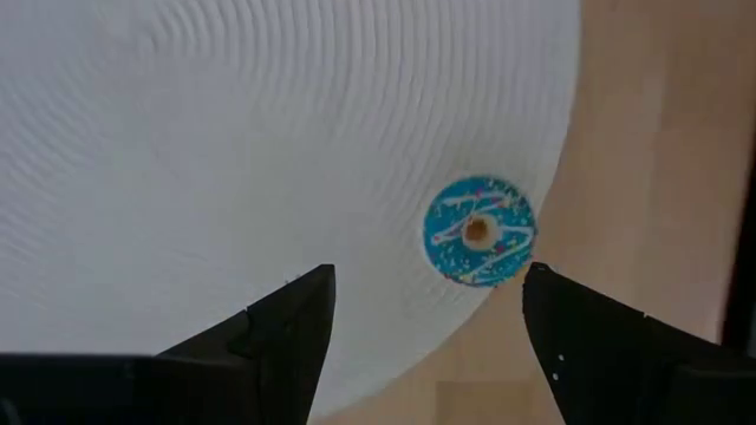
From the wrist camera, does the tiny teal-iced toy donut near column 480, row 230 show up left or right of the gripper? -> right
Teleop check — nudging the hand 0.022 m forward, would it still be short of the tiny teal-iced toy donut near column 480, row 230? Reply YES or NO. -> YES
